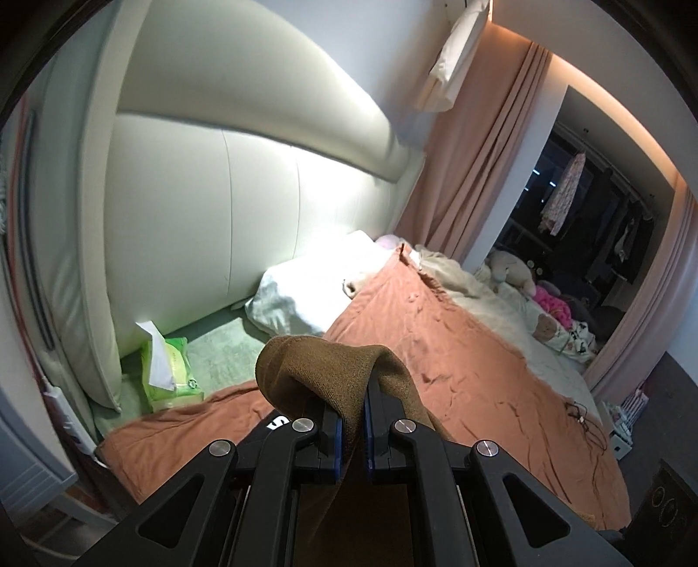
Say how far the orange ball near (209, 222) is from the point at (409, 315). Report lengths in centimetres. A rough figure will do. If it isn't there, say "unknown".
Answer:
unknown
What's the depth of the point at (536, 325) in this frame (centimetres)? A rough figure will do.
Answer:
154
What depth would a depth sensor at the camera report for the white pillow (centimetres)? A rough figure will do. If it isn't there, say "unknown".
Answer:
60
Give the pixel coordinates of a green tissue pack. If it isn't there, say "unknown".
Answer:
(168, 371)
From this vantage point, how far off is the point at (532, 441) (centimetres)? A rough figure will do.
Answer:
63
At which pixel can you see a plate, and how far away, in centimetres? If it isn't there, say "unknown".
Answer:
unknown
